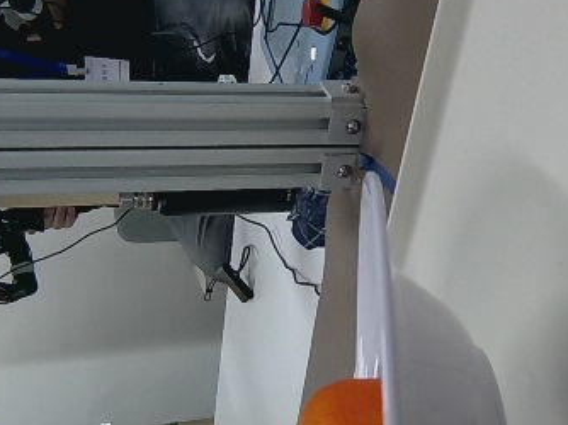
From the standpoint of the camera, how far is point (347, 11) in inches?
30.48

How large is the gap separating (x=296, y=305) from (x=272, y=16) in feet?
1.240

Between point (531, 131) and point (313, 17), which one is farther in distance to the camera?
point (313, 17)

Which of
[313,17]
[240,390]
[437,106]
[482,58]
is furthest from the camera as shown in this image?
[240,390]

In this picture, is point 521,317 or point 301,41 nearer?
point 521,317

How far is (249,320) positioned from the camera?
1.332 meters

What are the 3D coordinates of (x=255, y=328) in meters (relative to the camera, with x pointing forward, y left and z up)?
(1.278, 0.045, -0.189)

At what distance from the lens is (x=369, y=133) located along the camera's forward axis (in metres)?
0.493

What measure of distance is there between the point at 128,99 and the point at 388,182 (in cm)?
16.0

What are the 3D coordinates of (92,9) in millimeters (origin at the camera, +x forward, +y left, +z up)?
(1467, 349, 372)

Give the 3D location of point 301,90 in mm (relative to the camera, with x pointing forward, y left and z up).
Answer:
(501, -12, 77)

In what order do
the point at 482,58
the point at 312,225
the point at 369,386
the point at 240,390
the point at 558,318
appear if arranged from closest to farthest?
the point at 369,386
the point at 558,318
the point at 482,58
the point at 312,225
the point at 240,390

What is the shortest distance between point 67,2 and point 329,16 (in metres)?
0.809

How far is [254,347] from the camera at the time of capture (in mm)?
1295

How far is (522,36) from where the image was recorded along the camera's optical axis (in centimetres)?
32.8

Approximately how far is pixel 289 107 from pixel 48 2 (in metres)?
1.047

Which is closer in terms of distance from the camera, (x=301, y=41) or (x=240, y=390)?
(x=301, y=41)

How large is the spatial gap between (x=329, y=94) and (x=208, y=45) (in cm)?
87.3

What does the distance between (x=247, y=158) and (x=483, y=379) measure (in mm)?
310

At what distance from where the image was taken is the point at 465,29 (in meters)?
0.374

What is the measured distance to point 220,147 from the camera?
1.614ft

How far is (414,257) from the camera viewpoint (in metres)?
0.437

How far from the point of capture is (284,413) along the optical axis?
1.117m
